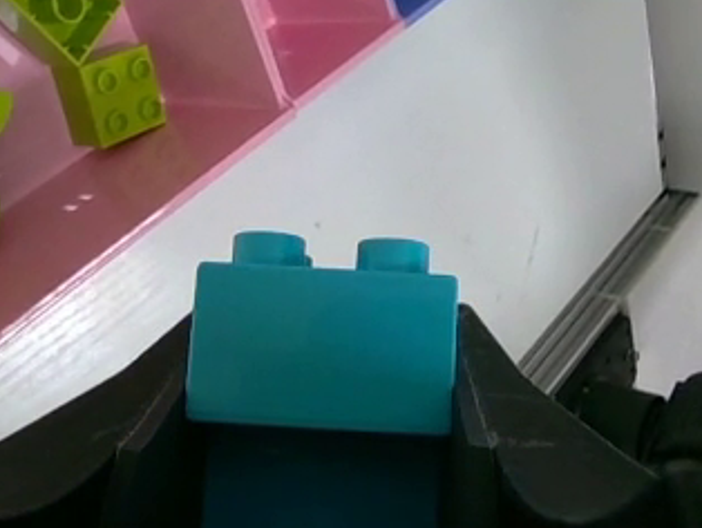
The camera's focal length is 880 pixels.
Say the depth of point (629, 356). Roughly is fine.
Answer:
About 76 cm
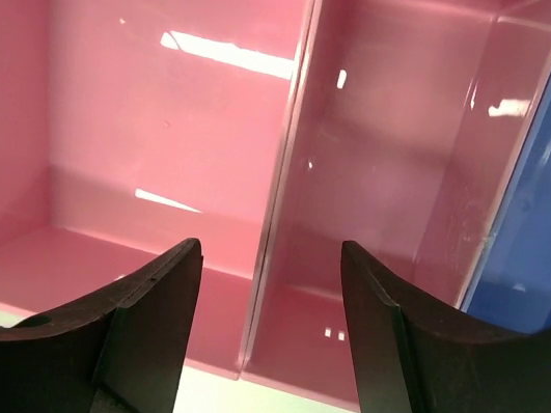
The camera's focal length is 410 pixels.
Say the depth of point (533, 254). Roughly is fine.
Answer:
About 20 cm
